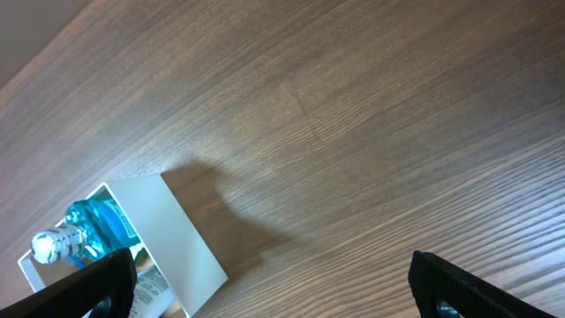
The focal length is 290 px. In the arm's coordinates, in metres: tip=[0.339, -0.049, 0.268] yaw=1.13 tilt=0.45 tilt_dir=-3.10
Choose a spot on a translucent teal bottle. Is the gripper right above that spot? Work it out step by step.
Translucent teal bottle: pixel (97, 232)
Spot straight below the gripper: (330, 179)
Offset right in the picture: about -0.236 m
Offset up in the picture: about -0.051 m
Picture right, in the arm's axes = (cos(yaw), sin(yaw)) = (cos(1.13), sin(1.13)) = (0.427, 0.904)
Picture up, in the arm's axes = (-sin(yaw), cos(yaw)) = (-0.904, 0.427)
Move = offset right * picture right + offset up * picture up = -0.236 * (0.427, 0.904) + (-0.051) * (-0.904, 0.427) = (-0.055, -0.235) m
Target = tip + move = (0.339, -0.049) + (-0.055, -0.235) = (0.284, -0.284) m
Distance to move = sqrt((-0.055)^2 + (-0.235)^2) = 0.241 m
Lined up (within 0.02 m)? 0.241 >= 0.02, so no
